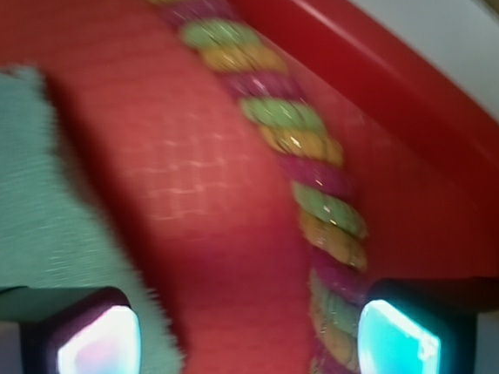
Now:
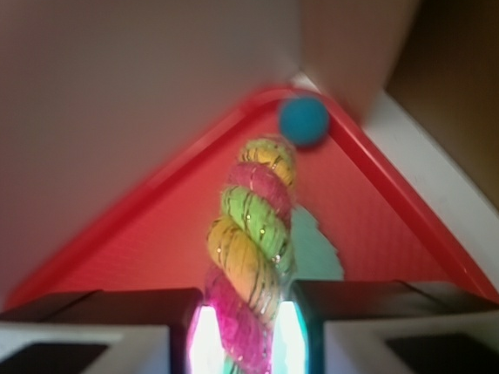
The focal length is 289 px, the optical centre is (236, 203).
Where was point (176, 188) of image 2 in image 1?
out of view
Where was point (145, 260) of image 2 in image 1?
out of view
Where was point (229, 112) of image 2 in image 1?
out of view
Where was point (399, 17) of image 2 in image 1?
out of view
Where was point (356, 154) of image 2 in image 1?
out of view
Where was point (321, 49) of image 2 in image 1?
out of view
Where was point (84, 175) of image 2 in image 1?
out of view
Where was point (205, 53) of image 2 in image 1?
out of view
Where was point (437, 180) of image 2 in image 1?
out of view
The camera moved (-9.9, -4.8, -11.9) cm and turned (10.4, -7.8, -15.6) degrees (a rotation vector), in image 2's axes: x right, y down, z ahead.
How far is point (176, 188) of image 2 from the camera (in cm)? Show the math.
In image 1: out of view, so can't triangulate
Estimated depth ≈ 26.2 cm
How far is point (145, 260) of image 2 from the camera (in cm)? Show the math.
In image 1: out of view, so can't triangulate
Estimated depth ≈ 25.8 cm
